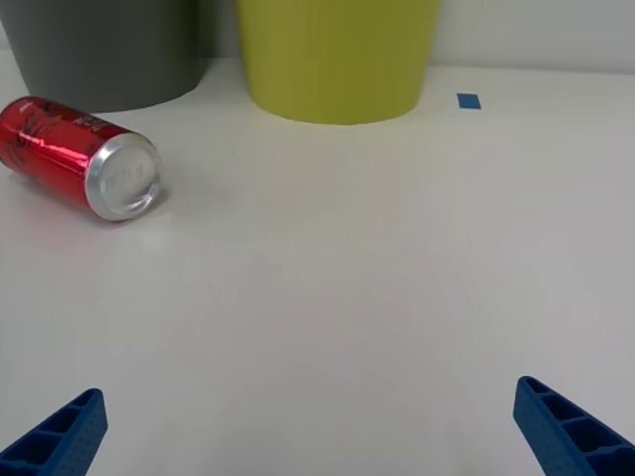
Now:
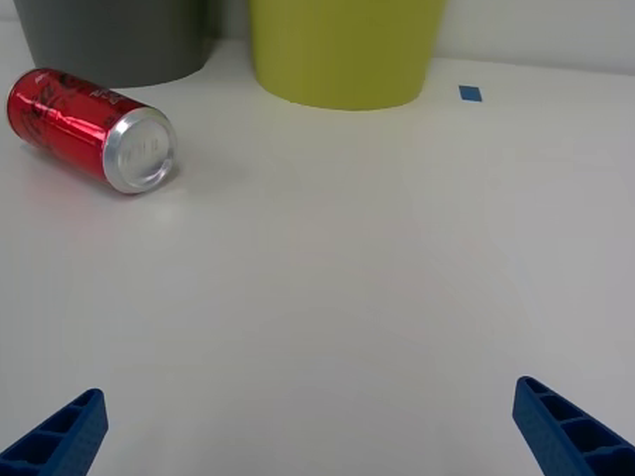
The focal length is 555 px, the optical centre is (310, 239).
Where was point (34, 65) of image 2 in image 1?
[24, 93]
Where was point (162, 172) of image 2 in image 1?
[149, 198]
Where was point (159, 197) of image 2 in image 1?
[147, 223]
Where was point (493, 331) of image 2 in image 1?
[492, 352]
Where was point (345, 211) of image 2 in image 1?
[337, 230]
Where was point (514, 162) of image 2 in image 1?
[514, 171]
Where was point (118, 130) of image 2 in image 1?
[101, 157]
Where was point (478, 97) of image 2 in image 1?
[476, 105]
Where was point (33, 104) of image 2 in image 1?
[17, 134]
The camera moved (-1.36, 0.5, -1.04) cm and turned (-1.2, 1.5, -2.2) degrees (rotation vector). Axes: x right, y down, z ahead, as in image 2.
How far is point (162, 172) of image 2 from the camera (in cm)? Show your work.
Match in image 1: (149, 198)
Lens distortion: small
Corrected for the turn = (149, 198) rotated by (1.2, -1.5, 2.2) degrees = (135, 179)
Parallax in x = 135 - 162 = -27 px
Pixels from centre = 135 - 310 = -175 px
Depth = (focal length * move right - pixels from centre * move ahead) / parallax = (555 * (-1.36) - (-175) * (-1.04)) / (-27) = (-754.8 - 182) / (-27) = -936.8 / (-27) = 34.7 cm
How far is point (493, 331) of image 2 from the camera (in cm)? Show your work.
Match in image 1: (492, 352)
Lens distortion: small
Corrected for the turn = (492, 352) rotated by (1.2, -1.5, 2.2) degrees = (471, 346)
Parallax in x = 471 - 493 = -22 px
Pixels from centre = 471 - 310 = 161 px
Depth = (focal length * move right - pixels from centre * move ahead) / parallax = (555 * (-1.36) - 161 * (-1.04)) / (-22) = (-754.8 - (-167.44)) / (-22) = -587.36 / (-22) = 26.7 cm
